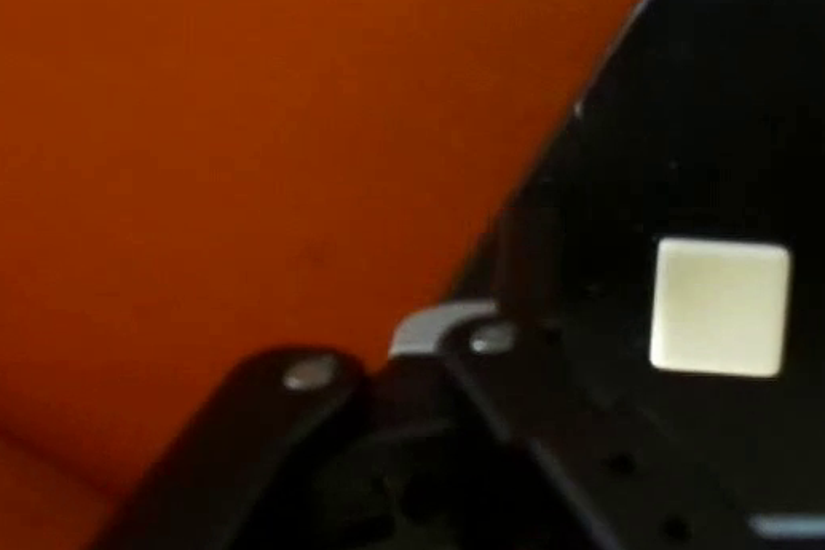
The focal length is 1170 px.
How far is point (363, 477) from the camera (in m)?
0.114
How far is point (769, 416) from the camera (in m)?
0.176
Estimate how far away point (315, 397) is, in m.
0.111
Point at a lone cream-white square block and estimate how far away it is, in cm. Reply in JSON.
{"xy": [722, 308], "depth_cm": 17.4}
